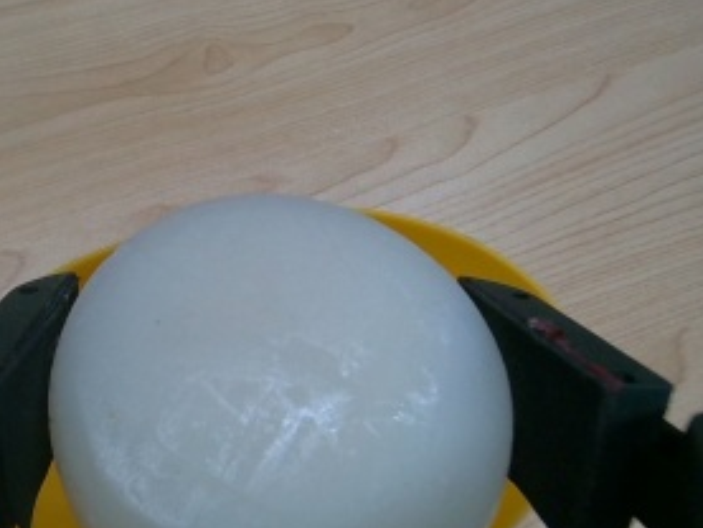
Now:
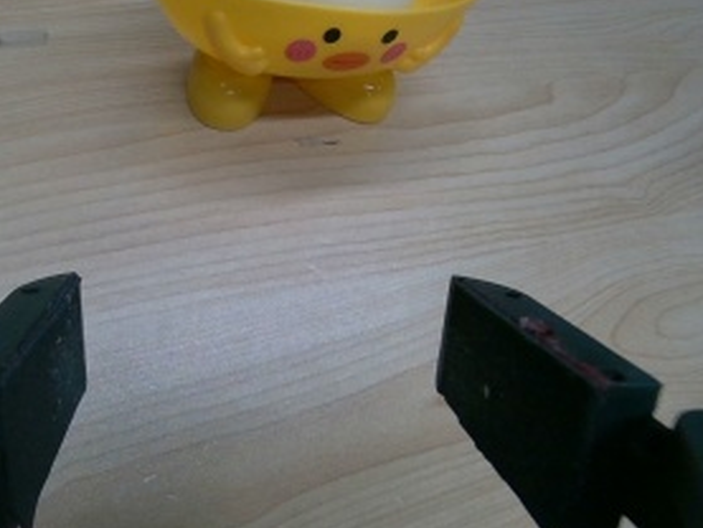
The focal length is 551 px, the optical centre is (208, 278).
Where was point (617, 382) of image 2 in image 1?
on the gripper
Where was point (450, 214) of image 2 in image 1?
out of view
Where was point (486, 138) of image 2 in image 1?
hidden
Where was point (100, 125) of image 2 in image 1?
out of view
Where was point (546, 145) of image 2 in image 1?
hidden
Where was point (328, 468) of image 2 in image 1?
out of view
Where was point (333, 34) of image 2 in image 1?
out of view
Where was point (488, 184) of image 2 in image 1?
out of view
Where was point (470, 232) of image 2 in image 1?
out of view
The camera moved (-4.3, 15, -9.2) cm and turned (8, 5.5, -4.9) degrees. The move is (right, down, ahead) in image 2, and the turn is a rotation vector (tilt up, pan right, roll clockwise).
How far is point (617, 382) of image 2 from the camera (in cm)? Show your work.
Match in image 1: it moves with the camera, so can't triangulate
Depth ≈ 6.6 cm
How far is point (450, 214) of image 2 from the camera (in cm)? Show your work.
Match in image 1: out of view, so can't triangulate
Depth ≈ 20.9 cm
